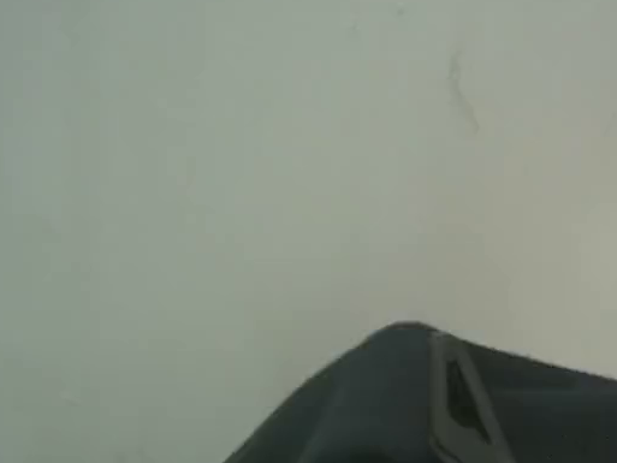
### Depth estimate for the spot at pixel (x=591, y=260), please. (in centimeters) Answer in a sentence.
From the viewpoint of this photo, the spot at pixel (x=591, y=260) is 20.4 centimeters away.

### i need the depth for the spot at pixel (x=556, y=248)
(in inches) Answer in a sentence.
Measured from the camera, the spot at pixel (x=556, y=248) is 8.1 inches away.

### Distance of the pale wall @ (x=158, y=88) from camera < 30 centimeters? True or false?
true

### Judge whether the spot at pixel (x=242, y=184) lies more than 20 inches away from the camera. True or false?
false

